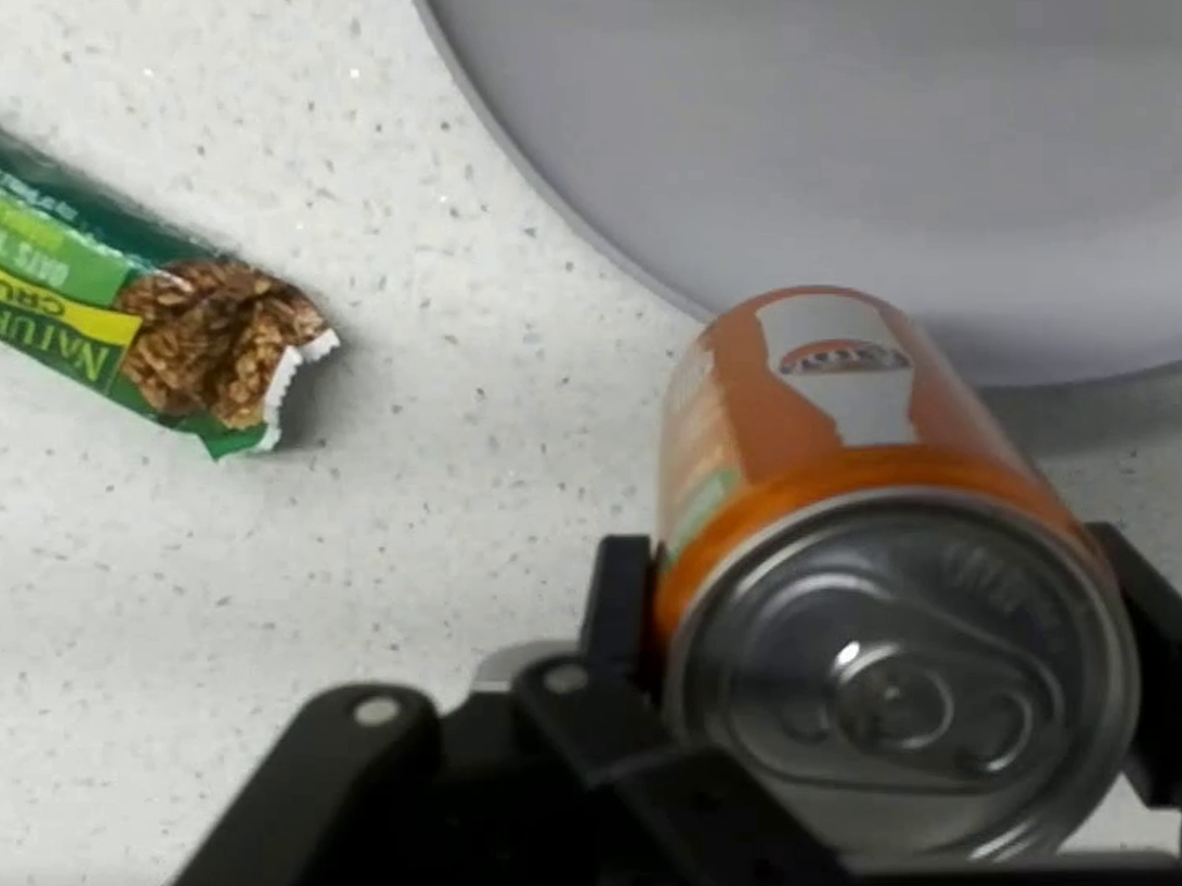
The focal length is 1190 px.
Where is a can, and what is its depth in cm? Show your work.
Location: (890, 609)
Opposite edges: (659, 564), (1112, 579)
Size in pixels = √((1112 - 659)² + (579 - 564)²) = 453 px
True size ≈ 5.2 cm
Distance from the camera = focal length × true size / size in pixels = 1190 × 5.2 / 453 = 13.7 cm
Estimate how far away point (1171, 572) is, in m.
0.301
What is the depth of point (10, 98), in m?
0.260
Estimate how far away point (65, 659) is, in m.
0.324
